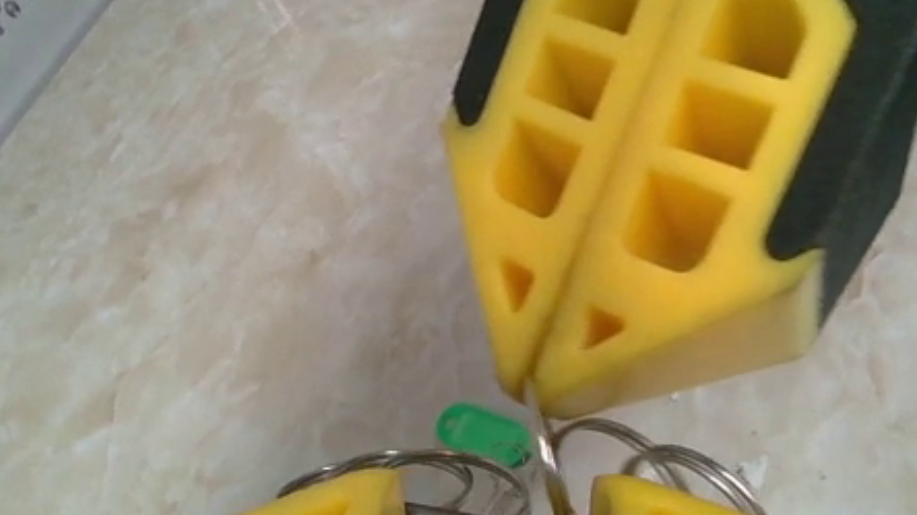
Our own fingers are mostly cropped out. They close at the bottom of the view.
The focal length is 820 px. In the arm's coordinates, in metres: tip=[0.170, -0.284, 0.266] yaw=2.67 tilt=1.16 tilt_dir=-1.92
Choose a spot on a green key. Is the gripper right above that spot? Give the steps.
Green key: at (469, 427)
Spot straight below the gripper: below the picture
Error right in the picture: about -0.083 m
Error up in the picture: about 0.133 m
Picture right, in the arm's axes = (cos(yaw), sin(yaw)) = (cos(2.67), sin(2.67)) = (-0.891, 0.454)
Picture up, in the arm's axes = (-sin(yaw), cos(yaw)) = (-0.454, -0.891)
Move = error right * picture right + error up * picture up = -0.083 * (-0.891, 0.454) + 0.133 * (-0.454, -0.891) = (0.014, -0.156) m
New position = tip + move = (0.170, -0.284) + (0.014, -0.156) = (0.184, -0.440) m
Distance to move = sqrt(0.014^2 + (-0.156)^2) = 0.157 m
Lined up (within 0.02 m)? 0.157 >= 0.02, so no
